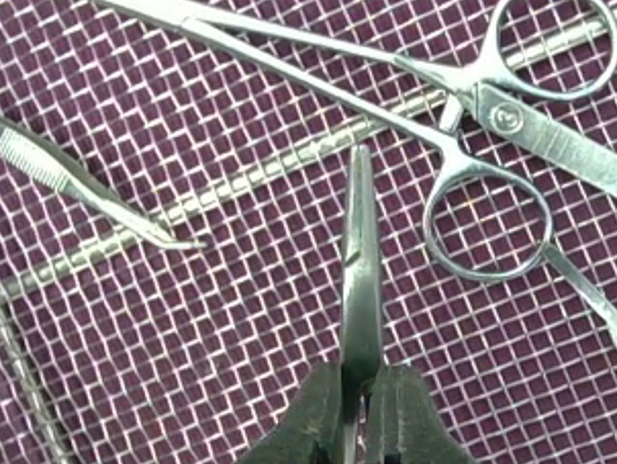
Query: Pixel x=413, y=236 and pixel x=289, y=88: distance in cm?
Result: 4.8
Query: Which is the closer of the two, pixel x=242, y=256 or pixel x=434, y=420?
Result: pixel x=434, y=420
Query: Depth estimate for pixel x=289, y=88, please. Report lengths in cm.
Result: 20.5
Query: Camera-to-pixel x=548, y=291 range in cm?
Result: 19.2
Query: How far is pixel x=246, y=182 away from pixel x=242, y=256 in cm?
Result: 1.9
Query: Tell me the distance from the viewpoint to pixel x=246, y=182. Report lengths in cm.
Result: 20.8
